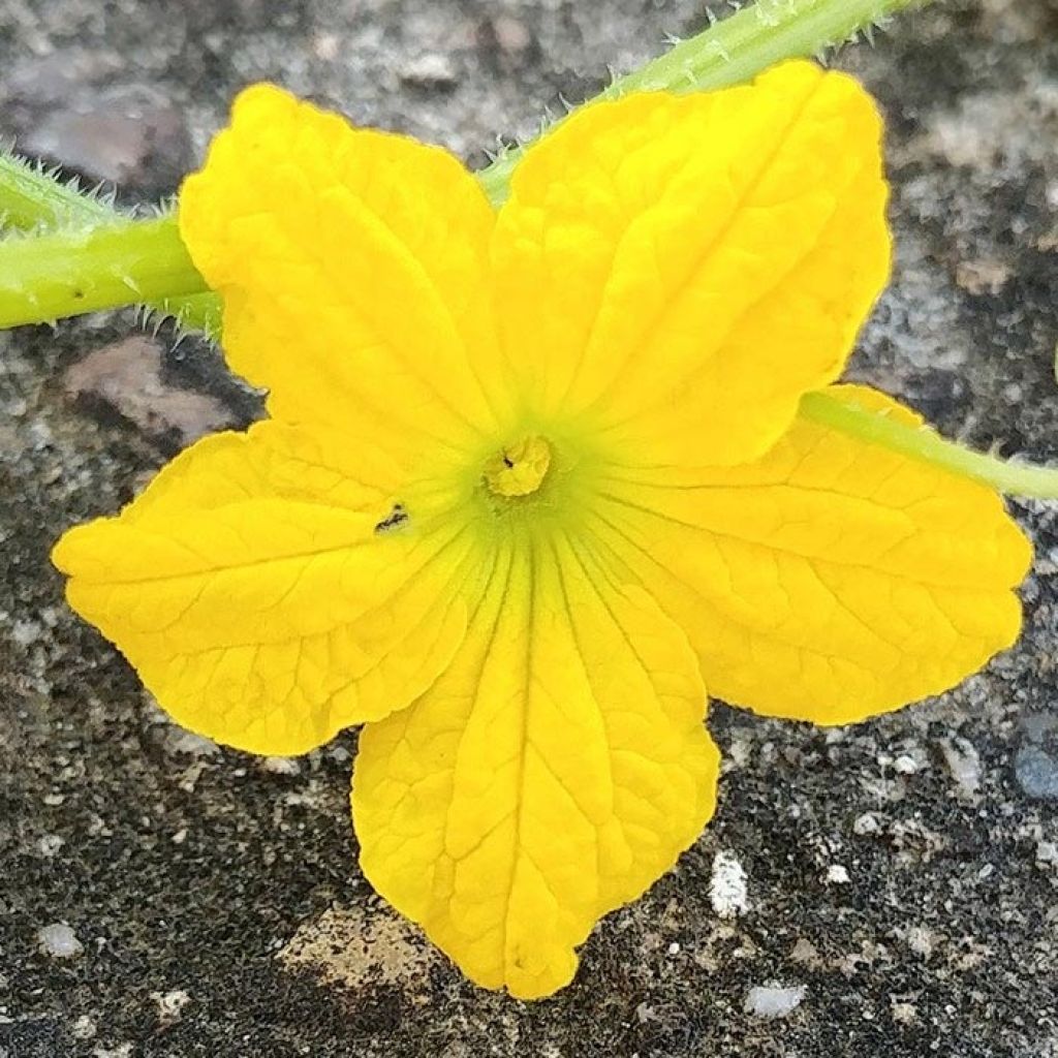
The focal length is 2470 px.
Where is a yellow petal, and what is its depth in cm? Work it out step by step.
Position in the image: (536, 774)
Opposite edges: (454, 958), (622, 589)
Apparent size = √((622 - 454)² + (958 - 589)²) = 405 px
Actual size ≈ 1.6 cm
Distance from the camera = focal length × actual size / apparent size = 2470 × 1.6 / 405 = 9.8 cm
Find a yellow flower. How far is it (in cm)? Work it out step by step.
Position in the image: (543, 492)
Opposite edges: (292, 751), (877, 122)
Apparent size = √((877 - 292)² + (751 - 122)²) = 859 px
Actual size ≈ 3.3 cm
Distance from the camera = focal length × actual size / apparent size = 2470 × 3.3 / 859 = 9.5 cm
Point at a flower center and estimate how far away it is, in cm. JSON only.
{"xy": [519, 468], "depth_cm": 9.6}
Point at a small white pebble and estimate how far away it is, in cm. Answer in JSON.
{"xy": [728, 887], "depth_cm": 11.2}
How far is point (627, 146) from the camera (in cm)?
8.8
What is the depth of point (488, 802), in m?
0.096
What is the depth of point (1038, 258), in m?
0.125
